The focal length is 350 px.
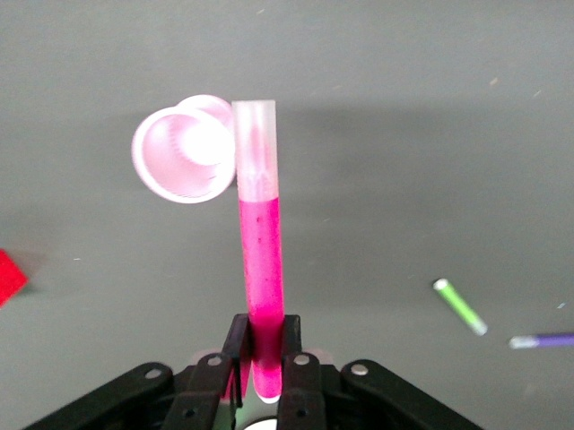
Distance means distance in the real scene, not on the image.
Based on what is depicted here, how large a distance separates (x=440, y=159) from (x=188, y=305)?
0.404m

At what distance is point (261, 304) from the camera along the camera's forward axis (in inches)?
5.66

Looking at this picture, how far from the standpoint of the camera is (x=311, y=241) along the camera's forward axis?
1.551ft

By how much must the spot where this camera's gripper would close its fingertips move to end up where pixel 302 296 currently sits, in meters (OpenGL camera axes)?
(0.029, -0.052, -0.352)

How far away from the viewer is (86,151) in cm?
40.9

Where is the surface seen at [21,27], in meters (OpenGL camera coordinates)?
(-0.270, 0.194, -0.349)

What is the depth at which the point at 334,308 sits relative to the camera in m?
0.528

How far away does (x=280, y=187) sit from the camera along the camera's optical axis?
43.6 centimetres

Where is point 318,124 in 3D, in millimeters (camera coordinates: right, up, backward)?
(33, 110, -401)

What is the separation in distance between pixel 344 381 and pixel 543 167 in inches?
18.04

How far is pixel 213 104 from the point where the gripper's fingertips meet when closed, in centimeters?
29.0

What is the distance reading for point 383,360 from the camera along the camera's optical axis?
582 mm

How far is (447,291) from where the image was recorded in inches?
19.94

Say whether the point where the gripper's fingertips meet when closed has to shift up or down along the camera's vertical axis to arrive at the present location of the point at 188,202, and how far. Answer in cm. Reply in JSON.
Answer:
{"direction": "up", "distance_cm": 7.9}

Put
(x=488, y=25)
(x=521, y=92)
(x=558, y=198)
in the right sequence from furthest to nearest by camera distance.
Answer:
(x=558, y=198)
(x=521, y=92)
(x=488, y=25)

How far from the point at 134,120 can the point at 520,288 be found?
0.582 m

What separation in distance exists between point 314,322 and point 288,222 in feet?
0.597

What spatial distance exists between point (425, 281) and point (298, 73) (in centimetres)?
34.1

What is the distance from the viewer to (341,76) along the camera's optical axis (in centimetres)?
37.8

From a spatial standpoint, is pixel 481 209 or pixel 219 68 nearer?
pixel 219 68

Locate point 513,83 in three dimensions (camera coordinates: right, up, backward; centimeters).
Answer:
(25.0, 15.2, -38.6)

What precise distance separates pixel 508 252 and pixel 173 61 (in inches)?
19.66

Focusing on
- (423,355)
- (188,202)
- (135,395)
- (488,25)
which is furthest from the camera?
(423,355)

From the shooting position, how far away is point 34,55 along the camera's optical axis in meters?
0.361

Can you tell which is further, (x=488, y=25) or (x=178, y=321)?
(x=178, y=321)

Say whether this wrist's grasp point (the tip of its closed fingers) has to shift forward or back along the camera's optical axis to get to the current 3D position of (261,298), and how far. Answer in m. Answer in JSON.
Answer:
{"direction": "back", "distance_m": 0.021}

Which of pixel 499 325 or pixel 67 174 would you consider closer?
pixel 67 174
